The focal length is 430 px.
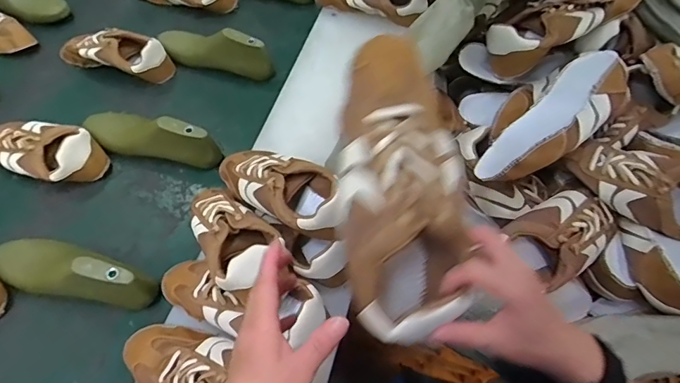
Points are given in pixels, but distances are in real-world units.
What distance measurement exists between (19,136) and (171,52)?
1.048ft

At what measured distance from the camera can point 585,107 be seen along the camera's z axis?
56.3 cm

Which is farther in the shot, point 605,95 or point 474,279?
point 605,95

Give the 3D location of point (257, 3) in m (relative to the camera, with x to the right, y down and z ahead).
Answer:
(-0.199, -0.452, 1.027)

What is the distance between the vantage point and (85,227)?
0.730 m

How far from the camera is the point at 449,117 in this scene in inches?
27.08

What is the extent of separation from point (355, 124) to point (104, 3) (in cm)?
102.6

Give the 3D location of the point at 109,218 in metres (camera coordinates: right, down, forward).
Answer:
(-0.401, 0.047, 0.740)

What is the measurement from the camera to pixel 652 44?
0.698 meters

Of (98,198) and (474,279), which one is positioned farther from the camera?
(98,198)

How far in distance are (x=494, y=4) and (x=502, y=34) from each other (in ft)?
0.188

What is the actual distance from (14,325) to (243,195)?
1.284 feet

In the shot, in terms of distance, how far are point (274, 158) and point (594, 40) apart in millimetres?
529

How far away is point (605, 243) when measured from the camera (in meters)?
0.585

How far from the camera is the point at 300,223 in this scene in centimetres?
56.9

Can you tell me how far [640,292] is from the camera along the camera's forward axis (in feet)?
1.800

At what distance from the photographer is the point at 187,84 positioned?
89.5 centimetres

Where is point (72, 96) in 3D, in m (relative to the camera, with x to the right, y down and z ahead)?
(-0.536, -0.191, 0.854)

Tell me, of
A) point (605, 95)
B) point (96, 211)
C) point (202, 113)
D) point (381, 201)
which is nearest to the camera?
point (381, 201)

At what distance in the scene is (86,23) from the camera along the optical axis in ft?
3.365

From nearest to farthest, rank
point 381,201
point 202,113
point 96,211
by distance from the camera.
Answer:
point 381,201
point 96,211
point 202,113

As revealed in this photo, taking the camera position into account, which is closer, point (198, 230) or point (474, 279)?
point (474, 279)

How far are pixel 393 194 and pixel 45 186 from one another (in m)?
0.717
